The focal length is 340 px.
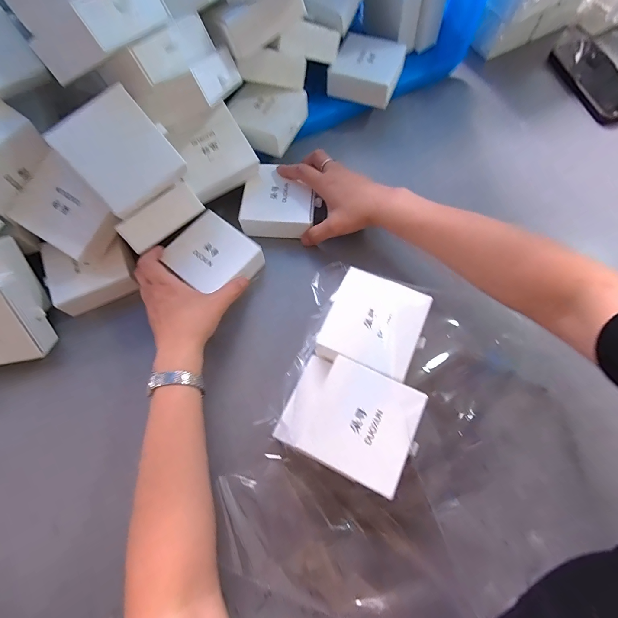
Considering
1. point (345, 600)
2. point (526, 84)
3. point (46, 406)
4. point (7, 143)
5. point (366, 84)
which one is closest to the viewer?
point (345, 600)

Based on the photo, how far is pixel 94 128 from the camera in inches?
13.13

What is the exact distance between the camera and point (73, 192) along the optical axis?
1.231 feet

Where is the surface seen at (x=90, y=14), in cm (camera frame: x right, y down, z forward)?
(-17.5, -23.6, 27.2)

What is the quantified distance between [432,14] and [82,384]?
2.306ft

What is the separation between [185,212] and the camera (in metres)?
0.394

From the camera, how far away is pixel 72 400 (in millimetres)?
394

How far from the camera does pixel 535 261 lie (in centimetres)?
29.5

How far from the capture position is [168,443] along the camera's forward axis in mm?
282

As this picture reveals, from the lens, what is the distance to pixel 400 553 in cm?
31.6

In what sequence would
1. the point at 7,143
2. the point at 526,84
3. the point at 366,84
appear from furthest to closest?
1. the point at 526,84
2. the point at 366,84
3. the point at 7,143

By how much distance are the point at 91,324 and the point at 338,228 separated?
33.1 cm

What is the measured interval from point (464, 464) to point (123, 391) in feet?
1.286

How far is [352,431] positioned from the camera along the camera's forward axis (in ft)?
0.980

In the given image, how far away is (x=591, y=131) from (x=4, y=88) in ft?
2.439

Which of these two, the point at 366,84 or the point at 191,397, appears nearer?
the point at 191,397

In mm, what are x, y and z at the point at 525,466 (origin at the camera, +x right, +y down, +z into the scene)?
(228, 166, 357)

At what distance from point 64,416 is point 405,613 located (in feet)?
1.322

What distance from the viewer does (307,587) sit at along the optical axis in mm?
314

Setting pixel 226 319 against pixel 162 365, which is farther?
pixel 226 319

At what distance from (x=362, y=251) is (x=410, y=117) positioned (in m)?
0.248

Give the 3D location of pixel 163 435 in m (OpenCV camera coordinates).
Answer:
(-0.122, 0.106, 0.284)
